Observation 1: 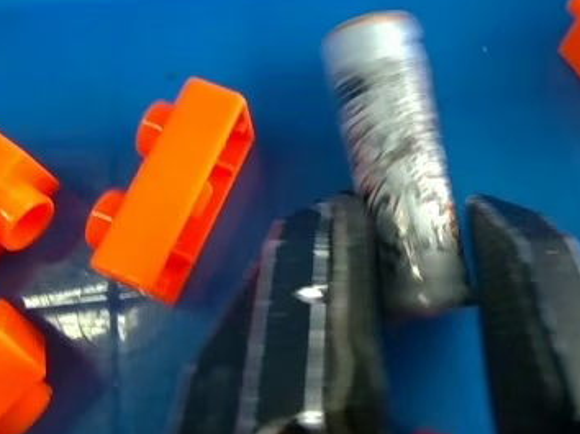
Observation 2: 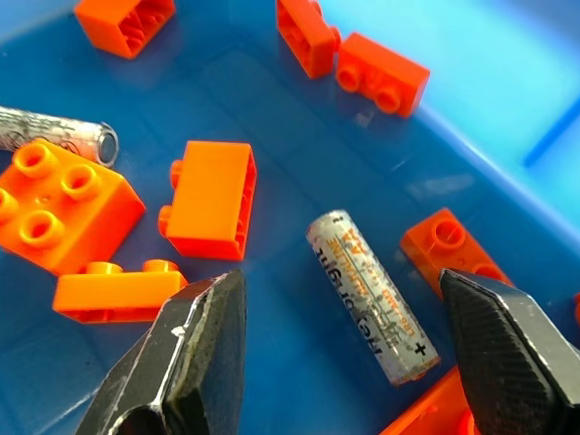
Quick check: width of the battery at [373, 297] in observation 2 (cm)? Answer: 1.4 centimetres
